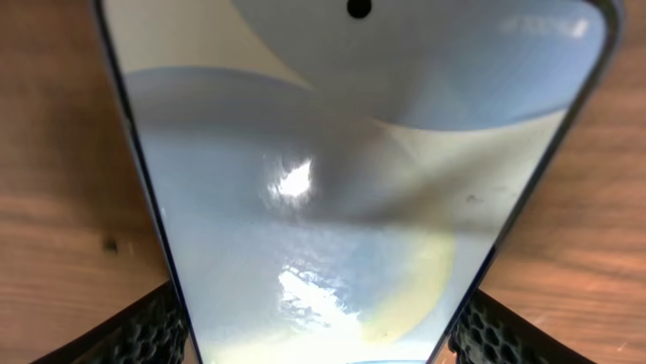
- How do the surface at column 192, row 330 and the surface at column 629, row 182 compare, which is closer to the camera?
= surface at column 629, row 182
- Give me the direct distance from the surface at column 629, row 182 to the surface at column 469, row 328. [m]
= 0.049
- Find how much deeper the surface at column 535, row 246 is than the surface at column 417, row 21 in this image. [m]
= 0.035
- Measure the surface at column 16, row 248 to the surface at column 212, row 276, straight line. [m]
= 0.058
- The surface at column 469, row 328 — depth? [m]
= 0.085
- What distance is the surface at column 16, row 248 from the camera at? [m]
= 0.087
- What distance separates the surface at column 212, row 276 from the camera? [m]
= 0.076
